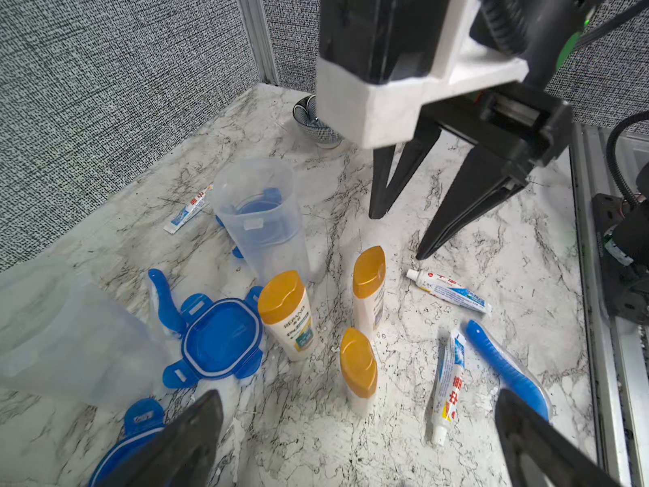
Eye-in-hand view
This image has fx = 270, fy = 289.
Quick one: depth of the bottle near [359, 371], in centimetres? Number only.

17.2

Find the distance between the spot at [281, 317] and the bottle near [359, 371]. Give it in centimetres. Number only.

7.2

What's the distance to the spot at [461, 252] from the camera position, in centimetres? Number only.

35.1

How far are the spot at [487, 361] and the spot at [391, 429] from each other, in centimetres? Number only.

12.0

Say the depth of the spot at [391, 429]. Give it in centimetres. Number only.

24.6

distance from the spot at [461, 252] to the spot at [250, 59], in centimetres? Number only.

66.4

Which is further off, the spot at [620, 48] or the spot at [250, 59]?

spot at [250, 59]

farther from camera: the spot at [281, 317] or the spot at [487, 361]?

spot at [487, 361]

